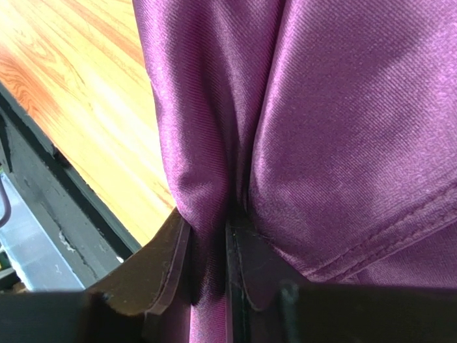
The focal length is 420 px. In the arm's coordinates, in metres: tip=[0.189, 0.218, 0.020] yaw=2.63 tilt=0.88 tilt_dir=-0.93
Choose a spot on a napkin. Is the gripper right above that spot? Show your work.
Napkin: pixel (433, 78)
Where the gripper would land: (230, 199)
Error right in the image ≈ 0.060 m
Error up in the image ≈ 0.063 m
Image right, in the arm's axes = (cos(yaw), sin(yaw)) = (cos(2.63), sin(2.63)) = (-0.872, 0.490)
Image up, in the arm's axes = (-sin(yaw), cos(yaw)) = (-0.490, -0.872)
Move = error right × image right + error up × image up = 0.060 × (-0.872, 0.490) + 0.063 × (-0.490, -0.872) = (-0.083, -0.026) m
New position = tip + move = (0.189, 0.218) + (-0.083, -0.026) = (0.106, 0.192) m
Distance to move = √((-0.083)² + (-0.026)²) = 0.087 m
Lined up (within 0.02 m)? 0.087 ≥ 0.02, so no
